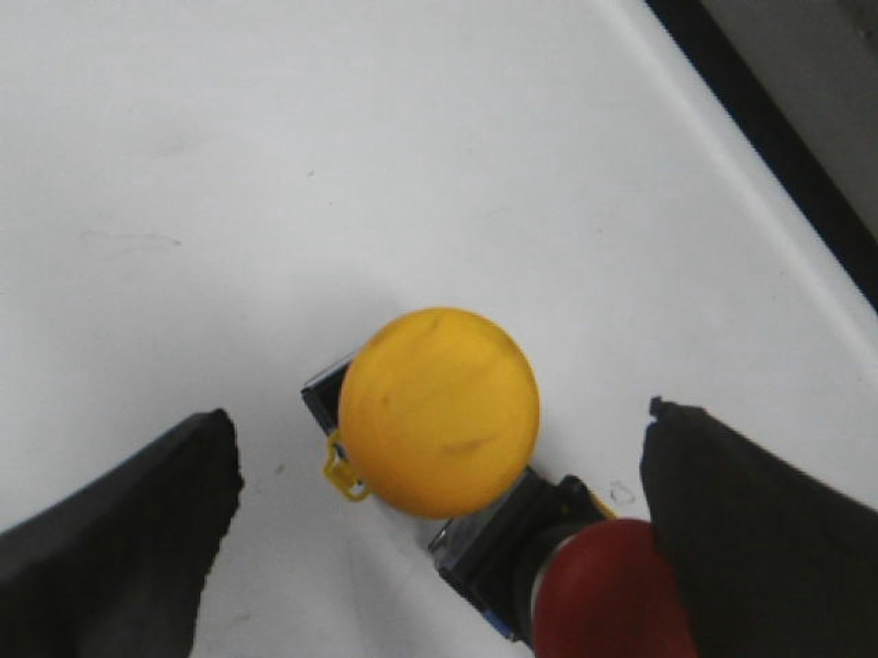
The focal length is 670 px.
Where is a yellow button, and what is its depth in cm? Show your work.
Location: (441, 398)
Opposite edges: (368, 485), (512, 340)
Span in pixels = √((512 − 368)² + (485 − 340)²) = 204 px
Real span ≈ 3.9 cm
Distance from the camera = focal length × real span / span in pixels = 670 × 3.9 / 204 = 12.8 cm
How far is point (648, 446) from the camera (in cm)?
11.7
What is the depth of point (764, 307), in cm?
23.8
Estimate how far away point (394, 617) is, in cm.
19.4
